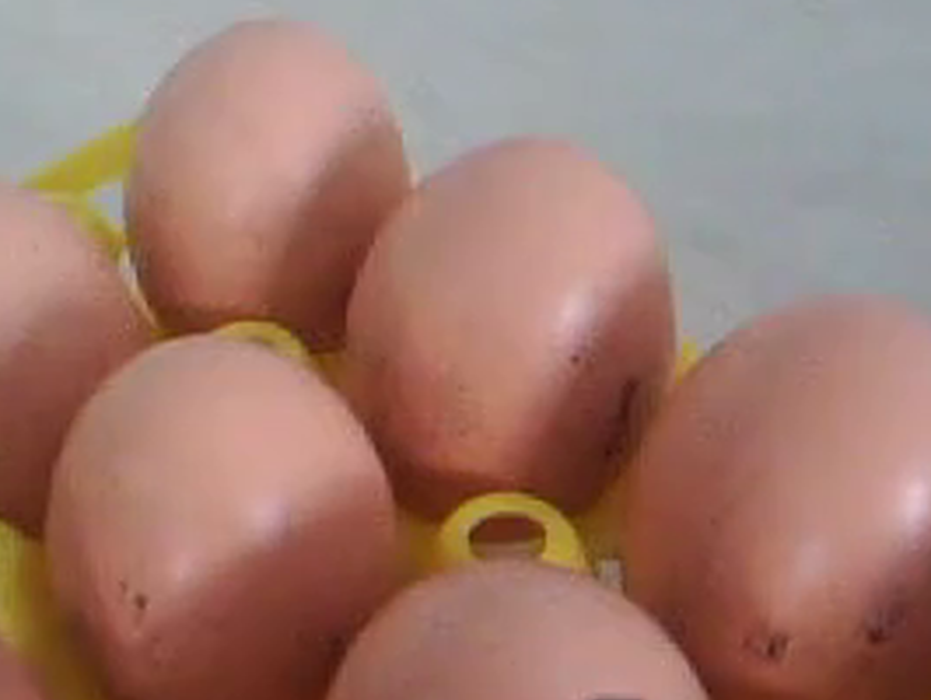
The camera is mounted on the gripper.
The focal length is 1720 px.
Query: the depth at the egg seen at (x=512, y=320)?
(1) 211 millimeters
(2) 446 millimeters
Result: 1
Query: Give your best guess for how wide the egg seen at (x=512, y=320) is.
(1) 73 millimeters
(2) 42 millimeters
(3) 130 millimeters
(4) 228 millimeters
Result: 2
